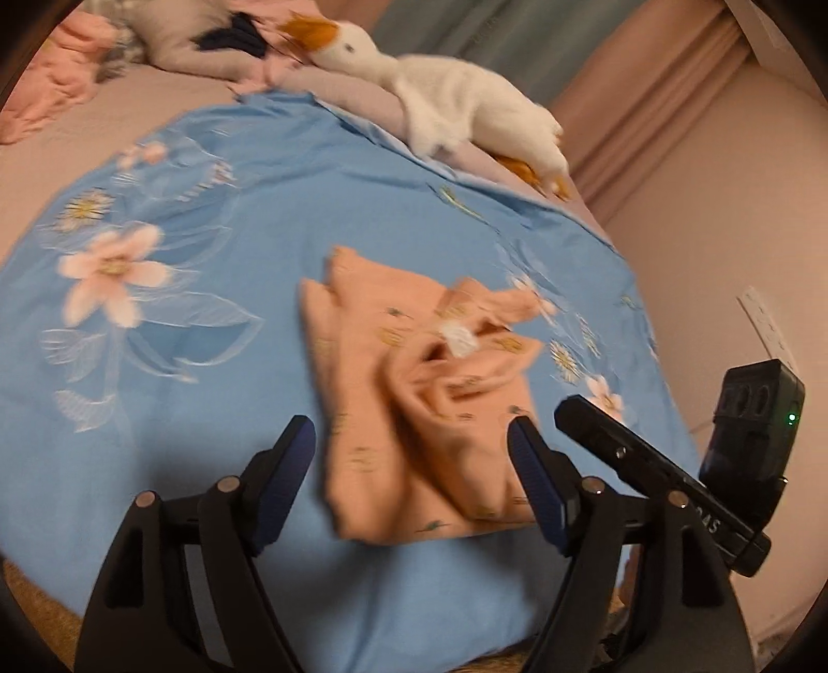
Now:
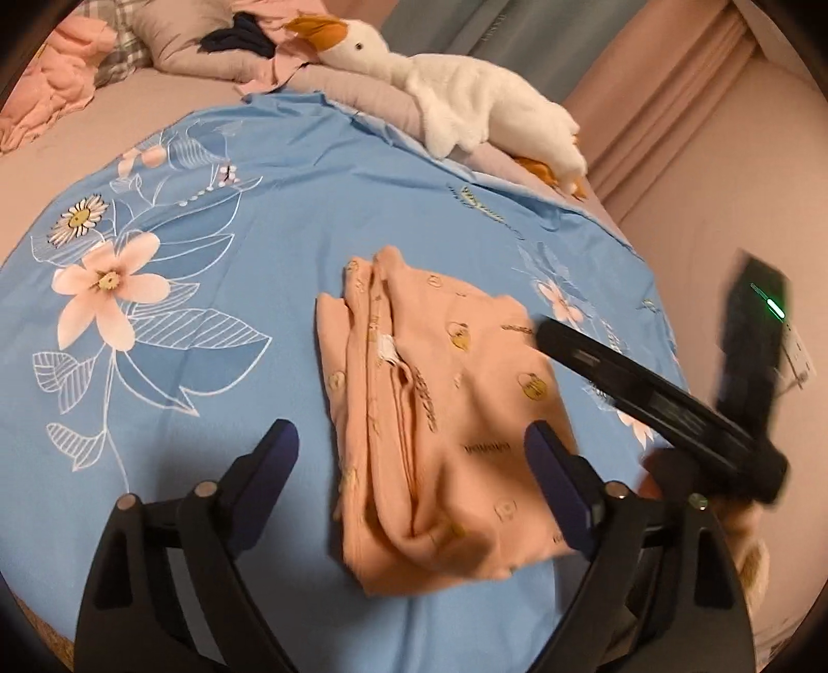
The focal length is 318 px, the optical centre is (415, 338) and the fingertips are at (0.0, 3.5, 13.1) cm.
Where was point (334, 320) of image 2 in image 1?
[315, 302]
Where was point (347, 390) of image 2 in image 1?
[328, 361]
